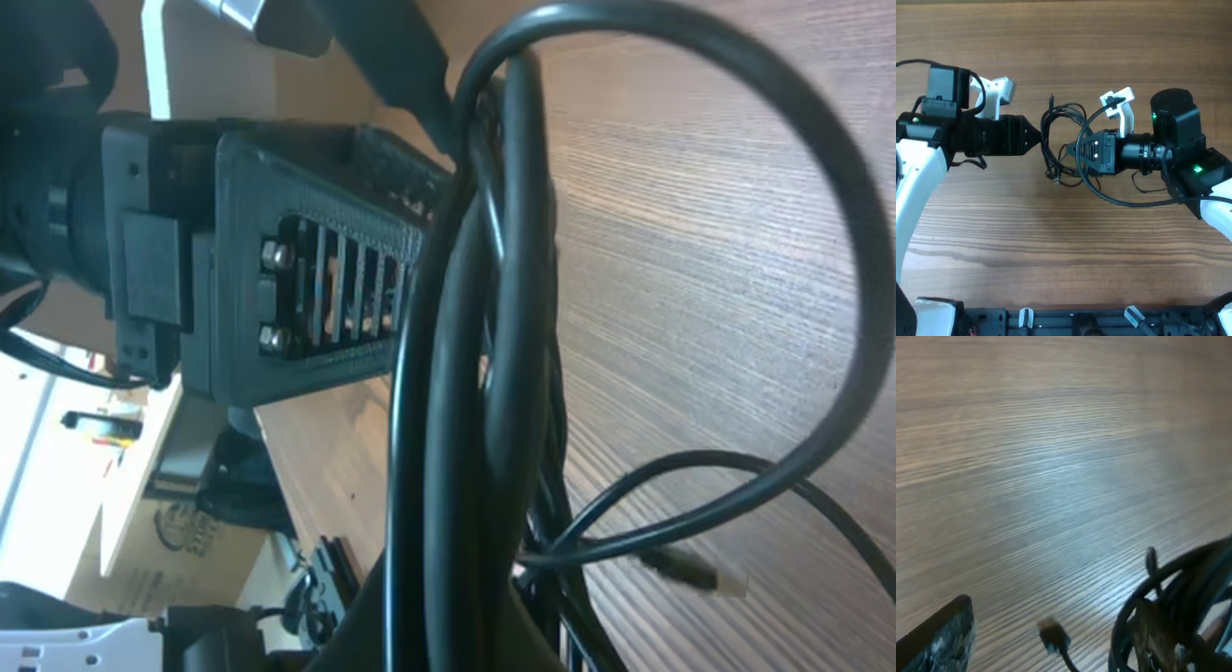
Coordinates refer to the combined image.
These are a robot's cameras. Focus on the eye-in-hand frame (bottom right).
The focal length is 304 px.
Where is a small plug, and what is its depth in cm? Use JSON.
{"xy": [1056, 636], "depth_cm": 30.2}
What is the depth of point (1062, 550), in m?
0.306
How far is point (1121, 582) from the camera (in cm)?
36.0
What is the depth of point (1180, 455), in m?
0.432
